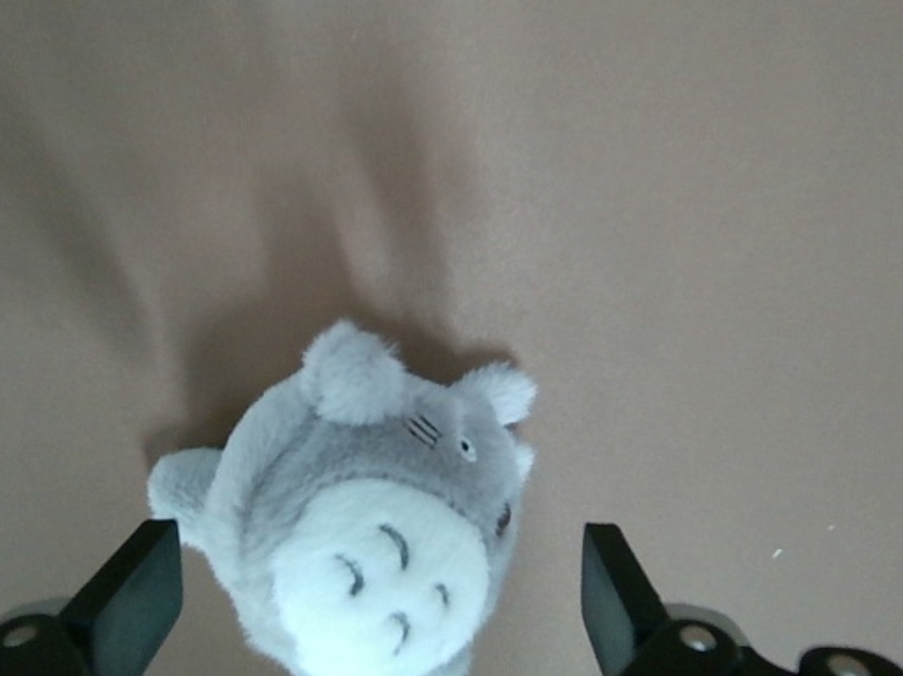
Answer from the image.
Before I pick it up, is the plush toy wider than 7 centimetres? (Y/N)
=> Y
